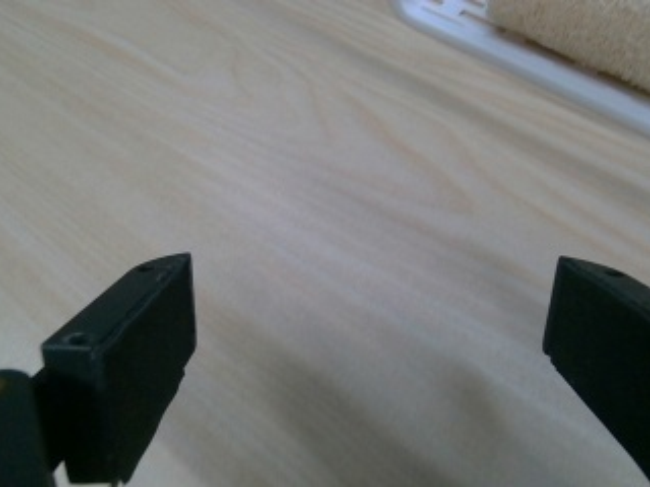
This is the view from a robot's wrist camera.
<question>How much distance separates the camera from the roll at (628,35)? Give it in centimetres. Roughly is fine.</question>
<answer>about 15 cm</answer>
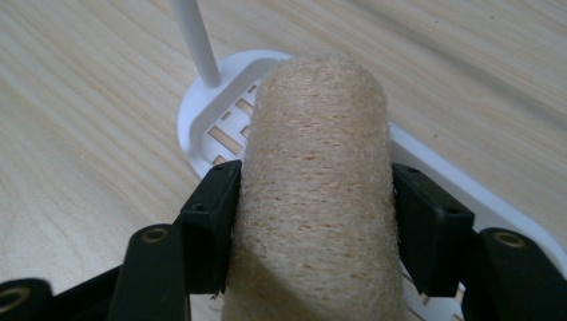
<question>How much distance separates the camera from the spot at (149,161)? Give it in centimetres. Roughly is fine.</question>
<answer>about 13 cm</answer>
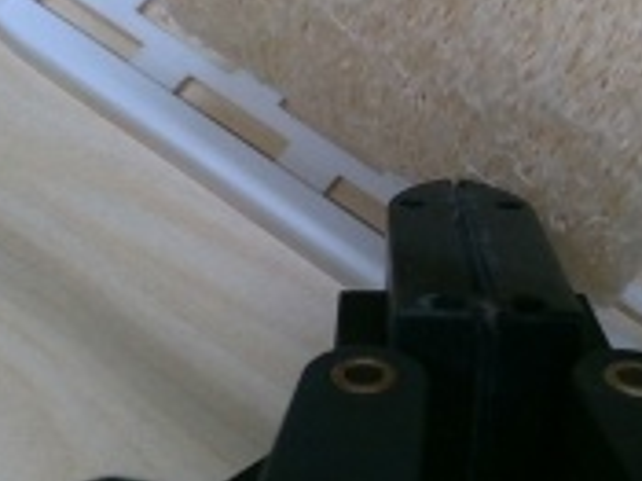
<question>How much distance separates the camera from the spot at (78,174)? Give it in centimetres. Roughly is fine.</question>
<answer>about 13 cm</answer>
